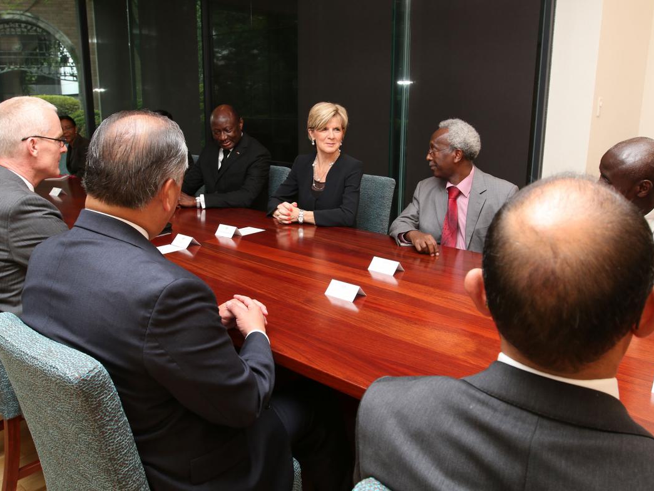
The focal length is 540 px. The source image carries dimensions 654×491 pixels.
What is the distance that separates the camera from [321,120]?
3639 millimetres

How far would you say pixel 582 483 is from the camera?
660mm

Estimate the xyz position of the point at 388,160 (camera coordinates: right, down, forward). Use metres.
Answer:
(0.57, -0.80, 5.08)

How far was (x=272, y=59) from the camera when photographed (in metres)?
5.78

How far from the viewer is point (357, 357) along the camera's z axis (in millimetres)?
1514

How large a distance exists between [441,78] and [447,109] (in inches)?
10.6

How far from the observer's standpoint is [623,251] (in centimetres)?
68

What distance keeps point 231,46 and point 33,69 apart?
279 centimetres

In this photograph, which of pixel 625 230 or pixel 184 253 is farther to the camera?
pixel 184 253

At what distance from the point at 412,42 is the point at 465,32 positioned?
474 millimetres

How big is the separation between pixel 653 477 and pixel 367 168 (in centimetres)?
470

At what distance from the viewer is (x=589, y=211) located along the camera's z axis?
0.68 meters

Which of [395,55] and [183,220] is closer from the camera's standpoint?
[183,220]

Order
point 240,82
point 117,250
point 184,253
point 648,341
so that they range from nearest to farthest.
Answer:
point 117,250 < point 648,341 < point 184,253 < point 240,82

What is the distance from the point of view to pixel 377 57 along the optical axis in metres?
4.96

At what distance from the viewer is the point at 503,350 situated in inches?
31.3

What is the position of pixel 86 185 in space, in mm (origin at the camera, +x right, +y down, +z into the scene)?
(-611, -151, 1367)

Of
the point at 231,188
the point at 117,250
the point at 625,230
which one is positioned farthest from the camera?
the point at 231,188

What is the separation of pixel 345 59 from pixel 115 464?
4.65 metres

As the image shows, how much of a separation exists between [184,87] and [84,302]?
618 cm

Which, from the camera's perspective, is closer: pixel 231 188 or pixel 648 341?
pixel 648 341

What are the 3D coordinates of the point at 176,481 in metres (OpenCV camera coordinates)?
(-0.36, 0.56, 1.28)

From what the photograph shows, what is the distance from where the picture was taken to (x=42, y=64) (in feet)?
23.1
